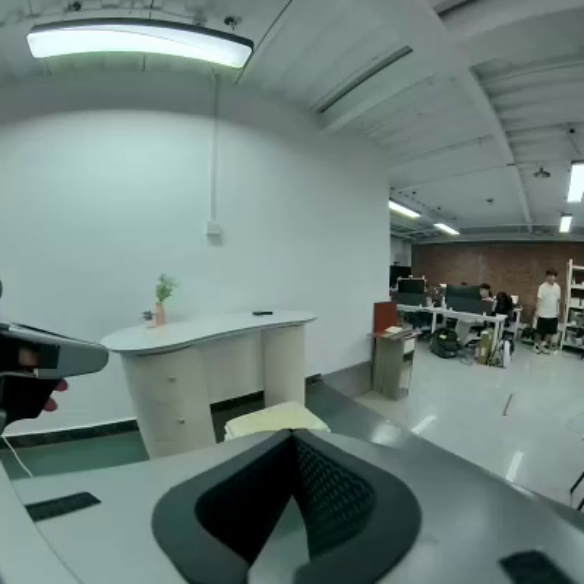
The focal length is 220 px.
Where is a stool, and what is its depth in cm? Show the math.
Location: (271, 419)
Edge pixels: (225, 424), (314, 415)
Size in the image = √((314 - 225)² + (424 - 415)²) = 89 px
True size ≈ 37.3 cm
Distance from the camera = focal length × true size / size in the image = 220 × 37.3 / 89 = 92.2 cm
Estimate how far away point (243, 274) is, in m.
1.507
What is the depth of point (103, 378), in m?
1.121
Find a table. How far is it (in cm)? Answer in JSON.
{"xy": [205, 331], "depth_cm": 99.1}
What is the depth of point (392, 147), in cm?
204.6
